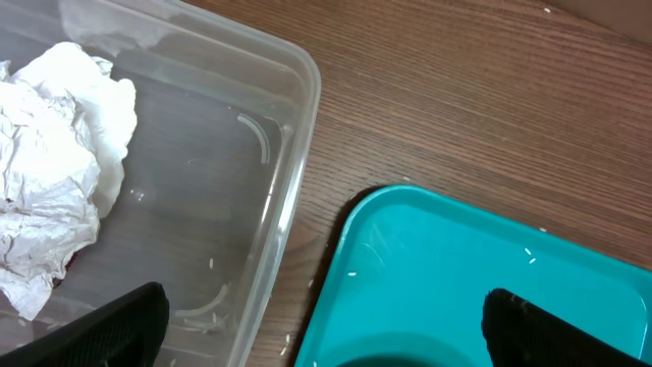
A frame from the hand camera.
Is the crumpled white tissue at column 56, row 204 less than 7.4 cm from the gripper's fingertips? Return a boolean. false
